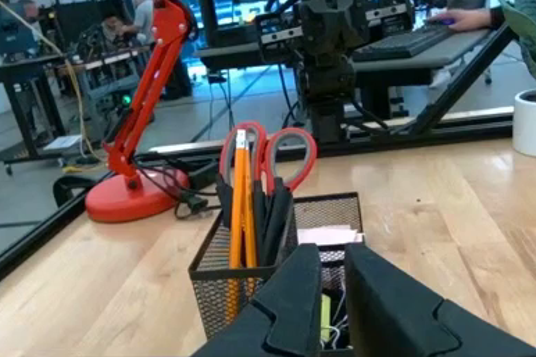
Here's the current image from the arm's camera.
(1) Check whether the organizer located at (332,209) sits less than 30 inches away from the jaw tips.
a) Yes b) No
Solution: a
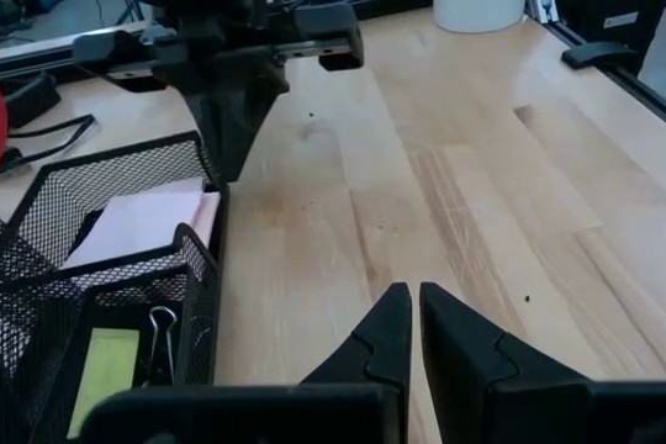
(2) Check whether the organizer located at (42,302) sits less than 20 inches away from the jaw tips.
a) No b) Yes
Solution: b
